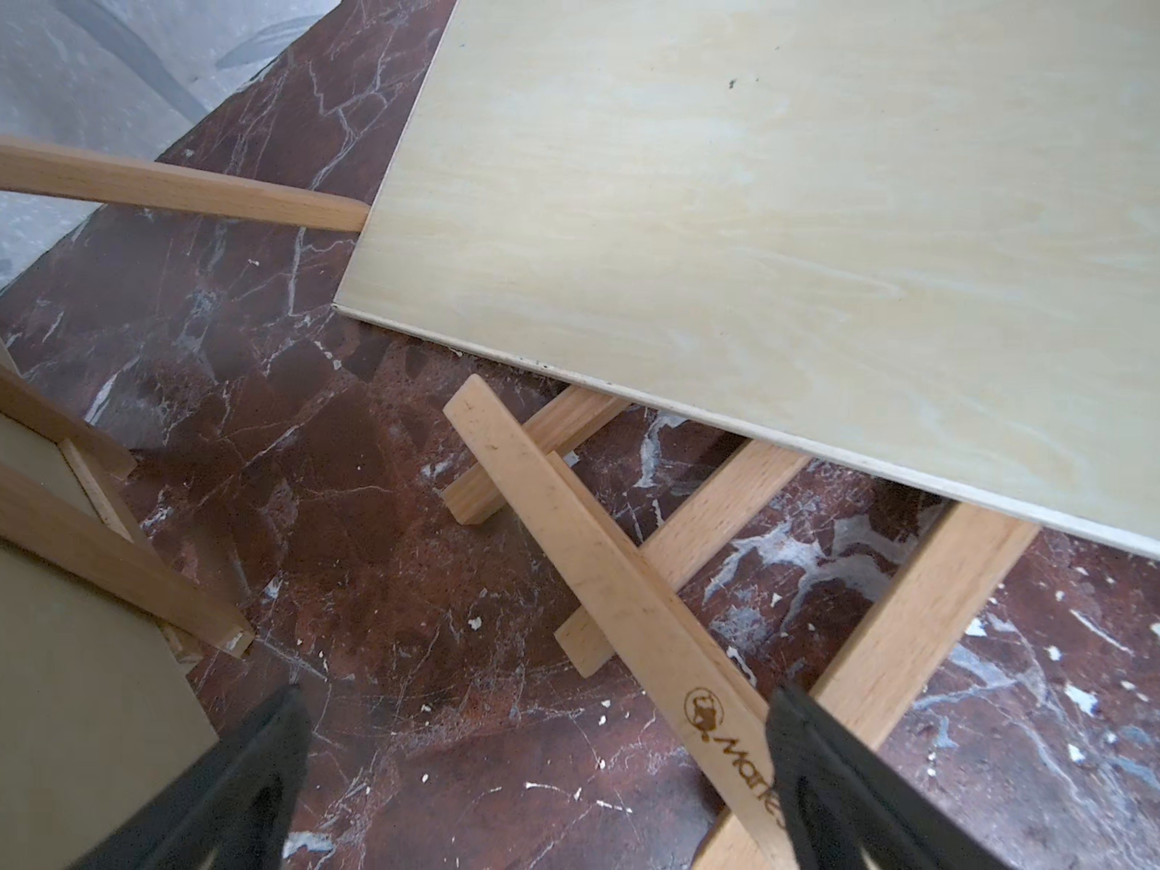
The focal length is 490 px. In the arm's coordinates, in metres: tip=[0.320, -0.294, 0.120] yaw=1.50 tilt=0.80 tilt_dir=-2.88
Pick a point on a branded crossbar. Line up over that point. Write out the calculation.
Branded crossbar: at (602, 581)
Going straight down, the gripper lands at: (627, 642)
Offset right in the picture ≈ 0.001 m
Offset up in the picture ≈ 0.022 m
Picture right, in the arm's axes = (cos(yaw), sin(yaw)) = (cos(1.50), sin(1.50)) = (0.071, 0.997)
Picture up, in the arm's axes = (-sin(yaw), cos(yaw)) = (-0.997, 0.071)
Move = offset right * picture right + offset up * picture up = 0.001 * (0.071, 0.997) + 0.022 * (-0.997, 0.071) = (-0.022, 0.003) m
Target = tip + move = (0.320, -0.294) + (-0.022, 0.003) = (0.298, -0.291) m
Length of the move = sqrt((-0.022)^2 + 0.003^2) = 0.022 m
Lined up to begin with (within 0.02 m)? 0.022 >= 0.02, so no
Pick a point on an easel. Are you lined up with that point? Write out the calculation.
Easel: at (929, 603)
Going straight down, the gripper lands at: (627, 642)
Offset right in the picture ≈ 0.096 m
Offset up in the picture ≈ 0.016 m
Picture right, in the arm's axes = (cos(yaw), sin(yaw)) = (cos(1.50), sin(1.50)) = (0.071, 0.997)
Picture up, in the arm's axes = (-sin(yaw), cos(yaw)) = (-0.997, 0.071)
Move = offset right * picture right + offset up * picture up = 0.096 * (0.071, 0.997) + 0.016 * (-0.997, 0.071) = (-0.009, 0.097) m
Target = tip + move = (0.320, -0.294) + (-0.009, 0.097) = (0.311, -0.197) m
Length of the move = sqrt((-0.009)^2 + 0.097^2) = 0.097 m
Lined up (within 0.02 m)? 0.097 >= 0.02, so no
